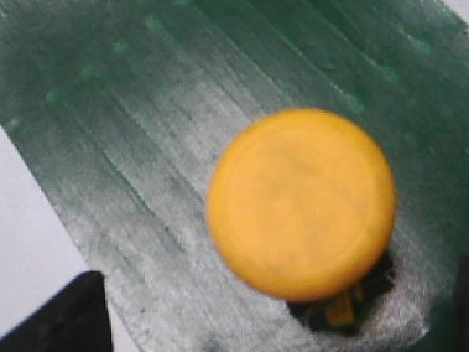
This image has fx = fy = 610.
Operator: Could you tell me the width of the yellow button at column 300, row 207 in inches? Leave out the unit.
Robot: 1.6
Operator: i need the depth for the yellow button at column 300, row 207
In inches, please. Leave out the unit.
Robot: 5.0
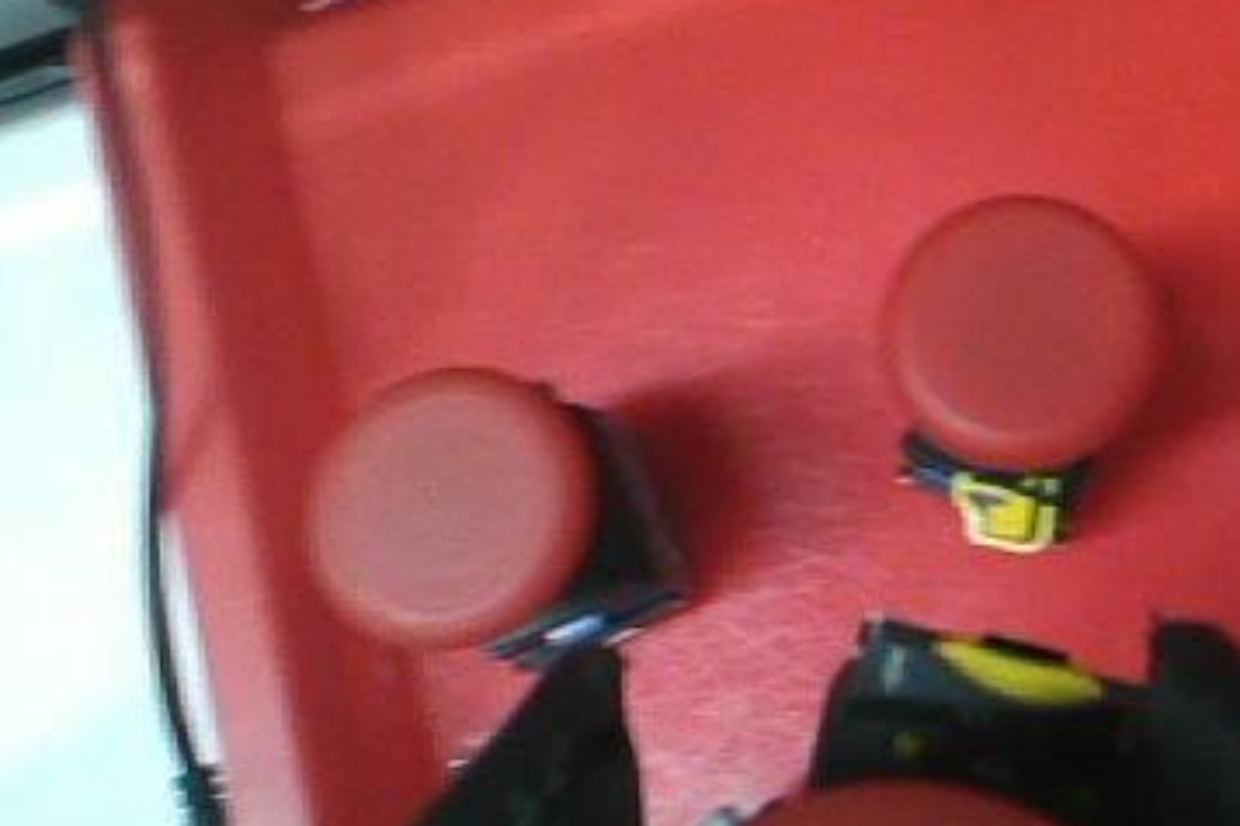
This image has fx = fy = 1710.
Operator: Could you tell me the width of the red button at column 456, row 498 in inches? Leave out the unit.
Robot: 1.5
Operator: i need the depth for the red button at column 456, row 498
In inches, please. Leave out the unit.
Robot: 9.0
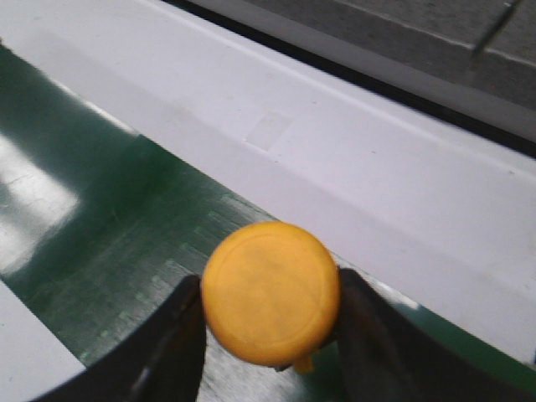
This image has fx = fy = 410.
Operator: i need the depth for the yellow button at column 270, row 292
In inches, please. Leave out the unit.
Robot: 4.0
